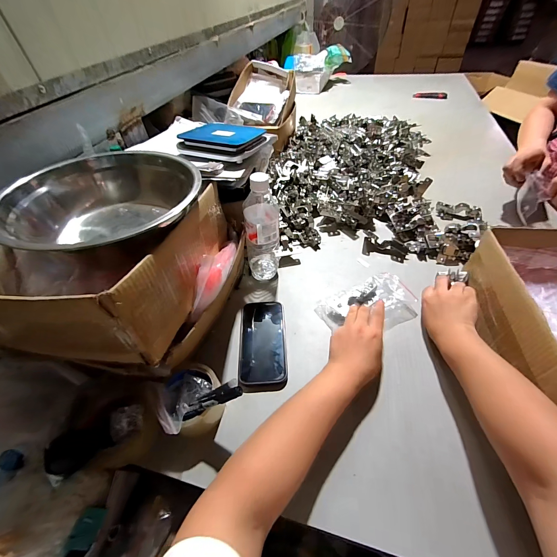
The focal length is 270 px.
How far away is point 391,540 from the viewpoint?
0.324 m

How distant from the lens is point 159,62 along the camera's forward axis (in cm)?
64.5

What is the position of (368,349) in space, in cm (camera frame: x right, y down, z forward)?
(13.4, 10.4, 40.6)

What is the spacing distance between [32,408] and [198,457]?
234 mm

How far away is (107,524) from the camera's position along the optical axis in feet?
1.187

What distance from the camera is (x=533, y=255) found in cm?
50.4

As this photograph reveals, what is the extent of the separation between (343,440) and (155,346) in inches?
11.29

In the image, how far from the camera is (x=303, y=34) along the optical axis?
1682 millimetres

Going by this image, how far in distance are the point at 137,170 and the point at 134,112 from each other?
0.982ft

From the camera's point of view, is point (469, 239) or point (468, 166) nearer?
point (469, 239)

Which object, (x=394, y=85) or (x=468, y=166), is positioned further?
(x=394, y=85)

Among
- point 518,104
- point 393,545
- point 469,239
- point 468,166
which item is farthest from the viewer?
point 518,104

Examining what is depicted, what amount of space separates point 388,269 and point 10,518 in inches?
27.47

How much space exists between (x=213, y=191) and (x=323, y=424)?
1.290ft

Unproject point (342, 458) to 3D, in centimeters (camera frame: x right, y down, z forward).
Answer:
(8.7, 24.7, 37.5)

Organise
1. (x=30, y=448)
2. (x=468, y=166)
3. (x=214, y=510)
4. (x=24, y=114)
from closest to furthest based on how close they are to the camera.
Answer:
(x=214, y=510)
(x=30, y=448)
(x=24, y=114)
(x=468, y=166)

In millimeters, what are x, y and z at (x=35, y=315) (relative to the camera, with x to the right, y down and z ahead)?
(-309, 47, 349)

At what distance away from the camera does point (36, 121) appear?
1.411ft

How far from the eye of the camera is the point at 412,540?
1.058 ft

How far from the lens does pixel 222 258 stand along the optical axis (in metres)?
0.422

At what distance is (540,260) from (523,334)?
21.8 centimetres

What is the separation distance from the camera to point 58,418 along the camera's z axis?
15.31 inches
